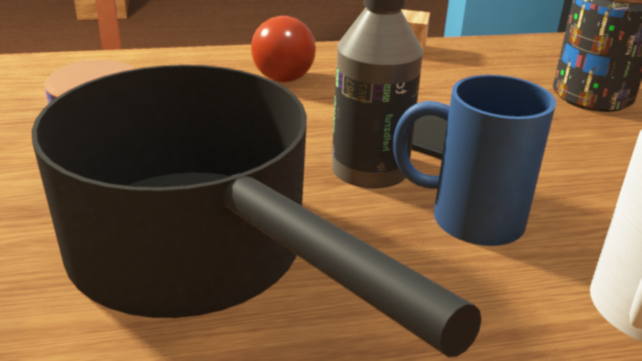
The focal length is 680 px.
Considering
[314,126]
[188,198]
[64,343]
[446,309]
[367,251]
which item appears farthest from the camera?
[314,126]

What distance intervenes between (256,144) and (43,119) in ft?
0.509

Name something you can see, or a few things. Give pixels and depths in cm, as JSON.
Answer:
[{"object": "mug", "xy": [484, 156], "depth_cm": 45.1}, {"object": "ball", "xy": [283, 49], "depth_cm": 66.8}, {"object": "pot", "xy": [200, 223], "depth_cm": 38.1}, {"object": "bottle", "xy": [374, 94], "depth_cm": 50.2}]

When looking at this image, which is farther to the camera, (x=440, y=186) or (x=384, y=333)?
(x=440, y=186)

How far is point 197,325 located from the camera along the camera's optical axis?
41.1 centimetres

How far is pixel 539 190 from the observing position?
552mm

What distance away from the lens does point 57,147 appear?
0.454 metres

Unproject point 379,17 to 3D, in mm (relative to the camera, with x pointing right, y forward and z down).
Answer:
(42, 490, -117)

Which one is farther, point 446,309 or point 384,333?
point 384,333

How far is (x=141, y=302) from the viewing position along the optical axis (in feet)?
1.344

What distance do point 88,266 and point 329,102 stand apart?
332 mm

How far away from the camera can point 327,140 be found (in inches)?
24.05

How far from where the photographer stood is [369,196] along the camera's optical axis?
1.759 feet

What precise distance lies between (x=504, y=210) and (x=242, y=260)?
0.612ft

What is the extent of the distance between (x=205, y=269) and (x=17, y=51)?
2304 millimetres

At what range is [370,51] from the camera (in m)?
0.490

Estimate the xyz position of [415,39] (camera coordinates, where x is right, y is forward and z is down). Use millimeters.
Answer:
(70, 505, -104)

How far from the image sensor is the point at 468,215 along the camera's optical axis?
0.479 m
